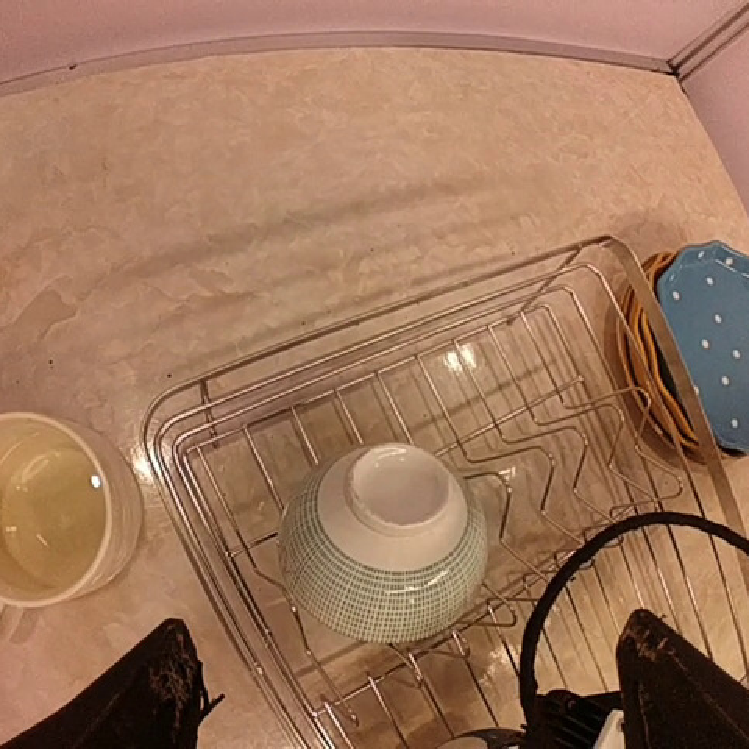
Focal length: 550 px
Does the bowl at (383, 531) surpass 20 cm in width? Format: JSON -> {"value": false}
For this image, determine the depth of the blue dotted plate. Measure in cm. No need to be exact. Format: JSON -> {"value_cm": 43}
